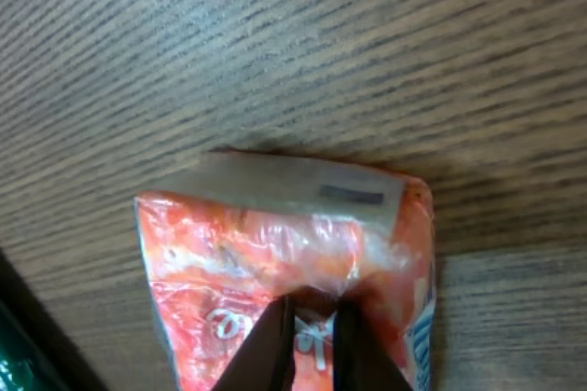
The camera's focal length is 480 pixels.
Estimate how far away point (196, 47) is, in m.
0.102
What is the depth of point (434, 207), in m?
0.095
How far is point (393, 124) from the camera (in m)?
0.092
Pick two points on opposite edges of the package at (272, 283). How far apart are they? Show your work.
Physical size ≈ 5.6 cm
Edges: (149, 283), (434, 283)
Size in the image = 434 - 149 = 285 px
